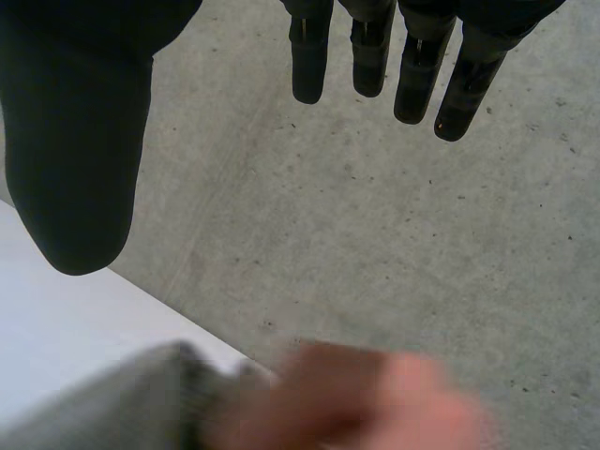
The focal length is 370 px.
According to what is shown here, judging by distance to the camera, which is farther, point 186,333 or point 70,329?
point 186,333

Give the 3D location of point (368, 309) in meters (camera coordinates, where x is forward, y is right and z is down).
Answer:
(0.664, 0.130, 0.158)

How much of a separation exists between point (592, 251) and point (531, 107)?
0.842ft

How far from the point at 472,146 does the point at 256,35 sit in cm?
44.4

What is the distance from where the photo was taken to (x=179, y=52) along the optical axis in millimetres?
725

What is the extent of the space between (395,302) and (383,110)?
1.121 ft

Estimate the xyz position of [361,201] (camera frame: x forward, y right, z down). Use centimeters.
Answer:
(66.4, 11.6, -3.7)

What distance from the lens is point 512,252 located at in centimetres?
61.8

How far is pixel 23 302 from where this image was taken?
0.538 m

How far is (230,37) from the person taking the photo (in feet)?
2.314

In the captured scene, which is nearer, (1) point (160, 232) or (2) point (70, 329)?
(2) point (70, 329)

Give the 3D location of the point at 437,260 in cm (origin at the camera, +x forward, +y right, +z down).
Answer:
(64.1, 24.4, 6.6)

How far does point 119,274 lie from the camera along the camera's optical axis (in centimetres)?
75.7

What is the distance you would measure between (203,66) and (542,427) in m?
0.883

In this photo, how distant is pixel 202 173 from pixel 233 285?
0.739 ft

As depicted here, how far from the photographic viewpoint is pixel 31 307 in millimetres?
536

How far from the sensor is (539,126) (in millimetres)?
607

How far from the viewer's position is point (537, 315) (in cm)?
61.2

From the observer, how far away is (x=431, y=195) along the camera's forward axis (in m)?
0.641

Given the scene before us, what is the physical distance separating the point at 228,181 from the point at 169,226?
0.152m
